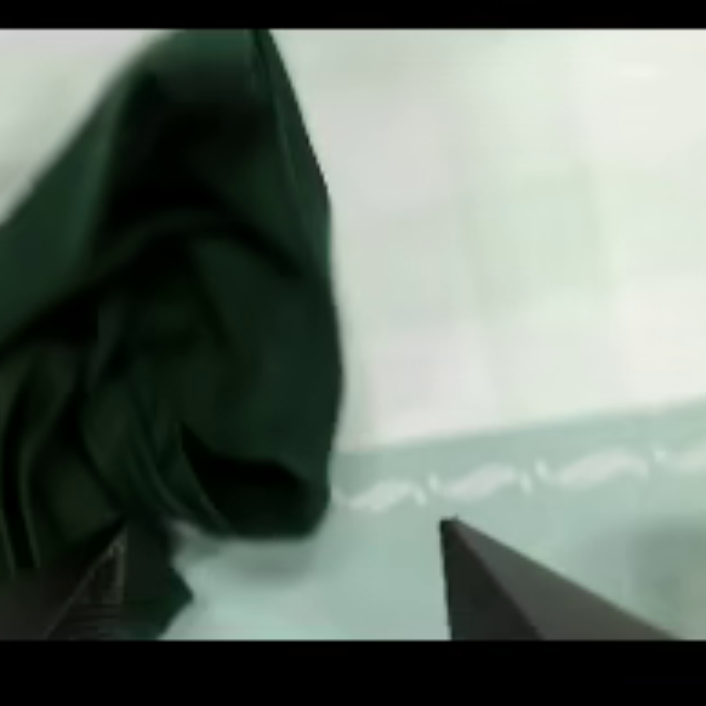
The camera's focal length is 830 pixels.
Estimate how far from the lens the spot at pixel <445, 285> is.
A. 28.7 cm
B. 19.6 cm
A
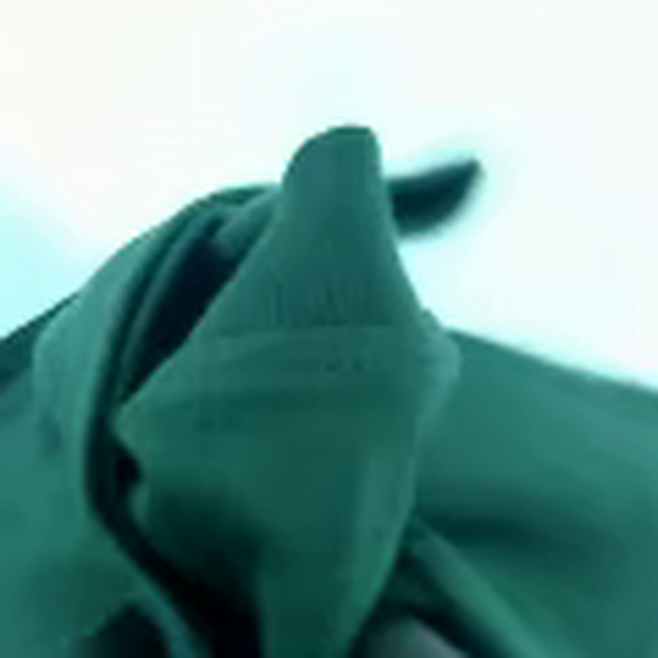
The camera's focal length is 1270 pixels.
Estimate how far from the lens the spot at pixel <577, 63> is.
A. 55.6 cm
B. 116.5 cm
A
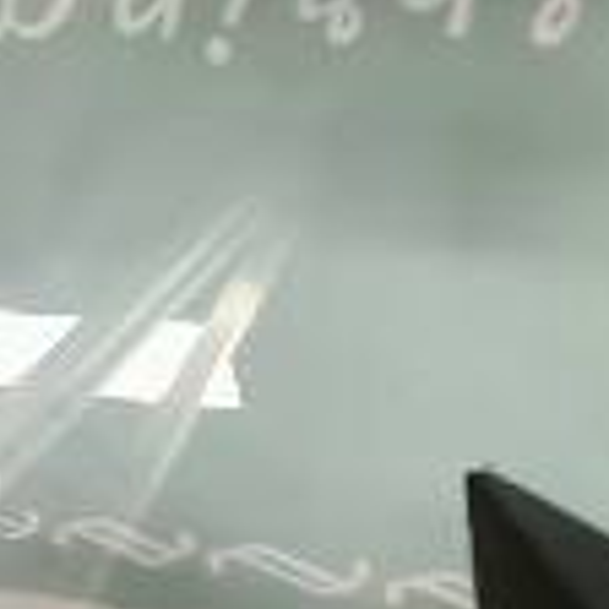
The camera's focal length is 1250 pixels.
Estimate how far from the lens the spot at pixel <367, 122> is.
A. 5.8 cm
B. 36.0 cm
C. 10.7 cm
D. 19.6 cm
D
